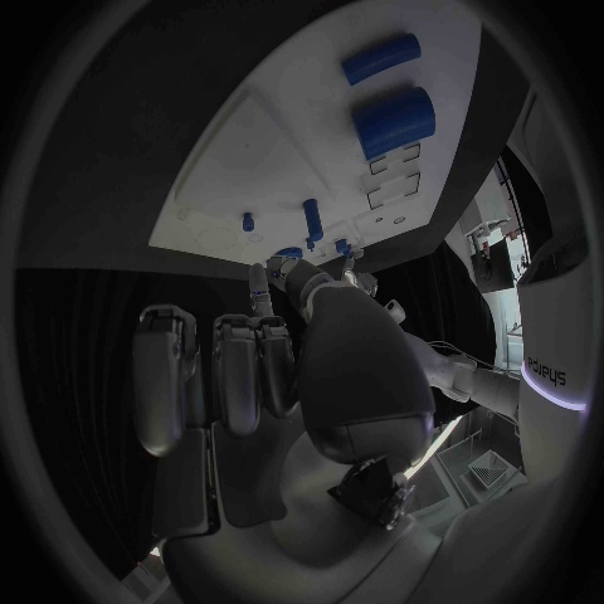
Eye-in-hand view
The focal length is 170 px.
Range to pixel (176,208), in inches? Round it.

Roughly 6 inches.

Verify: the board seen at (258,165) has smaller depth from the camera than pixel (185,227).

Yes.

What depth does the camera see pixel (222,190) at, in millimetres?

Maybe 133 millimetres.

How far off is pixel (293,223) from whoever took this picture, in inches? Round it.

About 9 inches from the camera.

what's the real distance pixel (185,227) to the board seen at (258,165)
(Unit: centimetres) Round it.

Around 12 centimetres, point to point.

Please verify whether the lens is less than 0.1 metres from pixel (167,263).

No.

